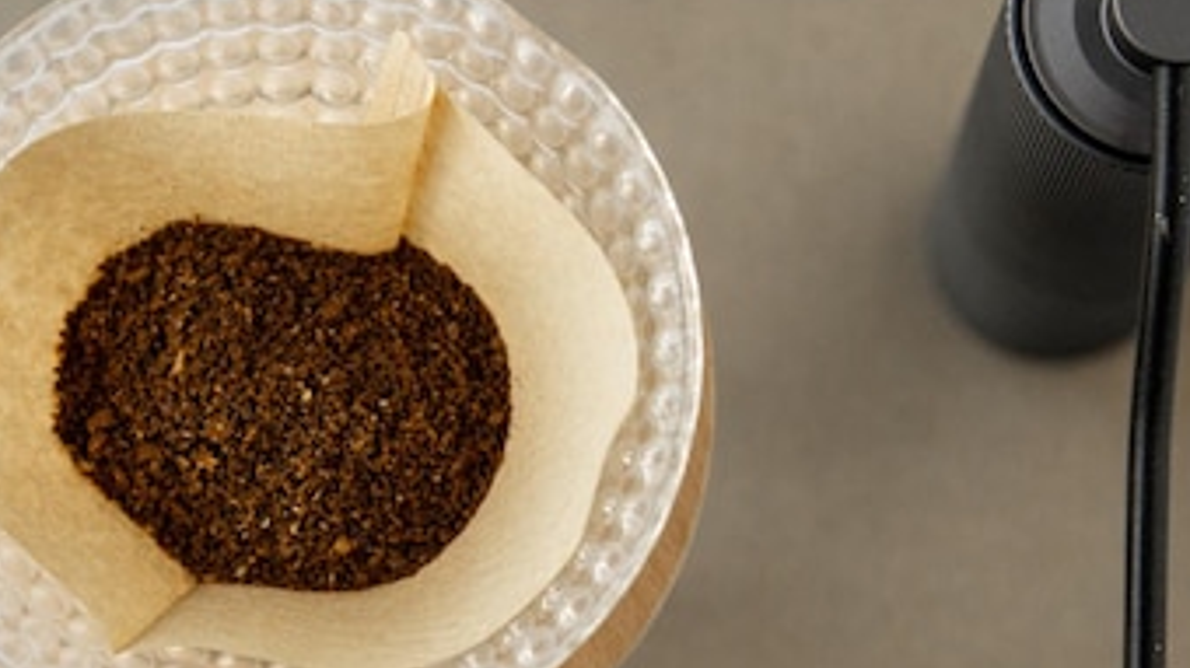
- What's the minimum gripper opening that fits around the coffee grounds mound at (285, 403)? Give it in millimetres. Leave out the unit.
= 74
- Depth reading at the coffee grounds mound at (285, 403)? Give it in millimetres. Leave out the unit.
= 394
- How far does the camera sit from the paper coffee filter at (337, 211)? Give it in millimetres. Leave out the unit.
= 395
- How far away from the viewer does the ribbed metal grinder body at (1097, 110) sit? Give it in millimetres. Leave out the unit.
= 373
